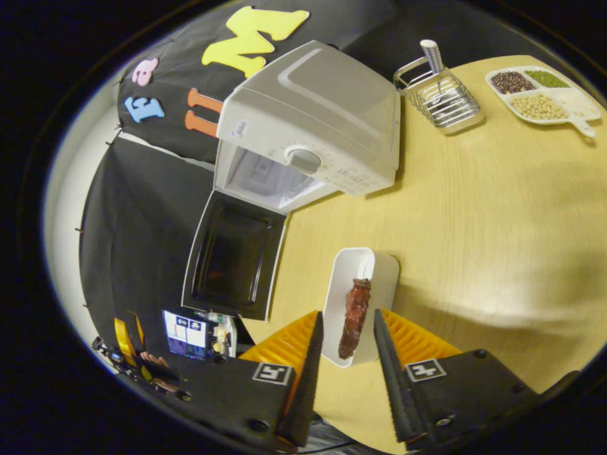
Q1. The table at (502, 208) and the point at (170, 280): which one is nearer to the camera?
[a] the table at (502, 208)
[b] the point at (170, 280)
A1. [a]

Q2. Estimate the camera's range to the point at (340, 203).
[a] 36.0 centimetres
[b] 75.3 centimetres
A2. [a]

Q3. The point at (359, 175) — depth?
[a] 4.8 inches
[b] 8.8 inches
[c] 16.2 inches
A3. [b]

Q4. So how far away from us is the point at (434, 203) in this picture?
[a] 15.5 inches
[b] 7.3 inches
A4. [b]

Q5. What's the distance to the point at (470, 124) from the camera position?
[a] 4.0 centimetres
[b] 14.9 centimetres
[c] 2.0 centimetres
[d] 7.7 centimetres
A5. [b]

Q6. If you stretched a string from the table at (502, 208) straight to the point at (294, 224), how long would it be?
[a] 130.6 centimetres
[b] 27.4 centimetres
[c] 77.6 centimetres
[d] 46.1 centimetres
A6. [d]

